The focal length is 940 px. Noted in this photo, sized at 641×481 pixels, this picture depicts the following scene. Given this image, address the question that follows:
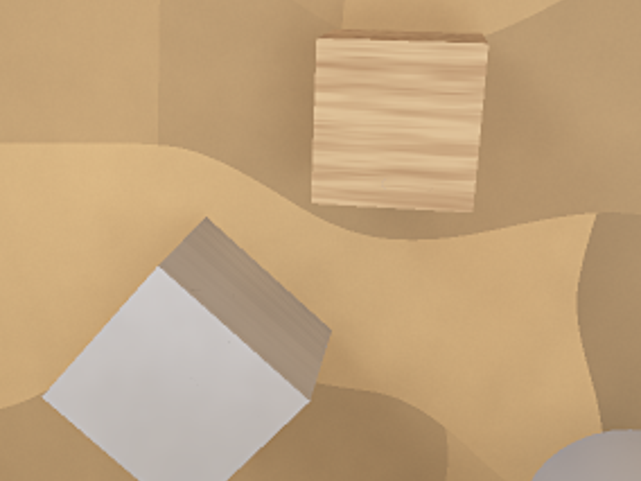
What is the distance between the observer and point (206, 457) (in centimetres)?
19.6

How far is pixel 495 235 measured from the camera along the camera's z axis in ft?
0.71

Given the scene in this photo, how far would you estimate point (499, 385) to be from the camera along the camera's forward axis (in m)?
0.23

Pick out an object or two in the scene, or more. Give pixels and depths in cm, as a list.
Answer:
- cube (398, 118): 18.2 cm

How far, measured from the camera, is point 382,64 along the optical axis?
0.18 meters

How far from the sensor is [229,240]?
0.735 ft

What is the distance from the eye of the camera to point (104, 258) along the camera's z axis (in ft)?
0.76

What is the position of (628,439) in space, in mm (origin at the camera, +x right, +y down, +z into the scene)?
(71, 46, 220)

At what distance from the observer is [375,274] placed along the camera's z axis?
0.22 m

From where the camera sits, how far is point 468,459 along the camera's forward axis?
23.3cm
